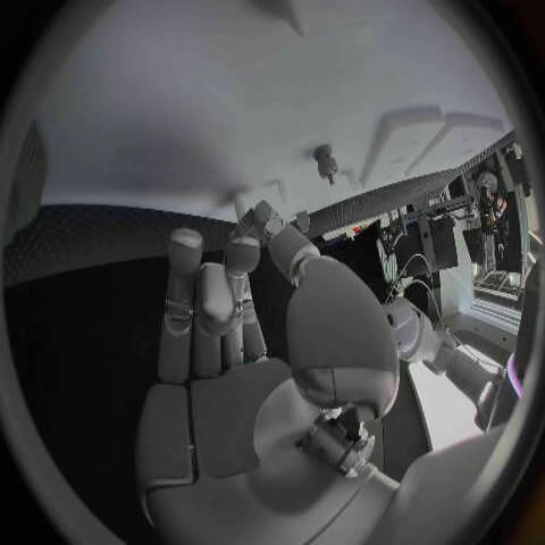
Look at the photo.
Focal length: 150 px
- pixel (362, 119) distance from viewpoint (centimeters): 7
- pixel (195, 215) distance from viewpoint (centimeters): 13
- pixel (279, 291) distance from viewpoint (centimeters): 148
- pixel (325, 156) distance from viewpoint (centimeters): 9
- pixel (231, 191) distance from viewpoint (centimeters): 12
